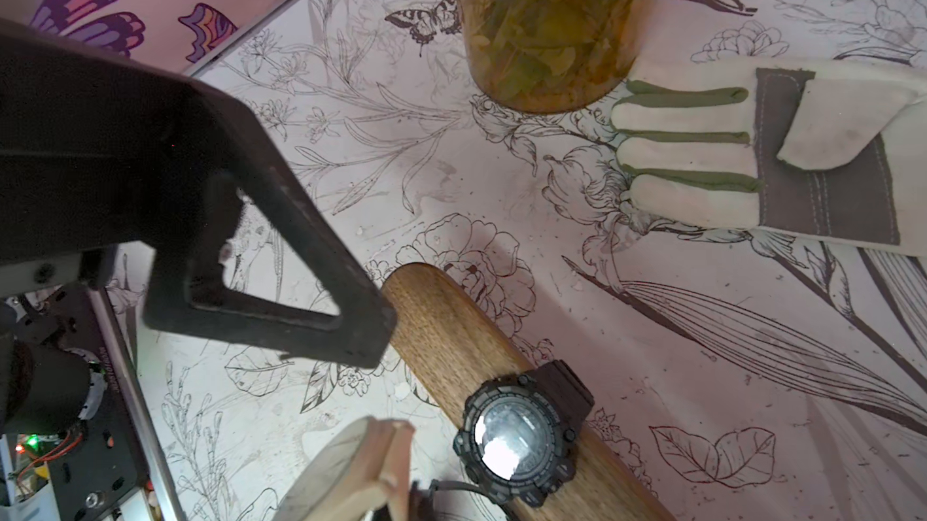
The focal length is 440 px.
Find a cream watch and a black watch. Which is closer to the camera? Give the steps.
Cream watch: pixel (370, 484), depth: about 8.0 cm
Black watch: pixel (527, 413), depth: about 20.3 cm
Compare the depths: 8.0 < 20.3
Closer: cream watch
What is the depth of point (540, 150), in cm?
35.8
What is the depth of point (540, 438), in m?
0.199
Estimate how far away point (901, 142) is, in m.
0.290
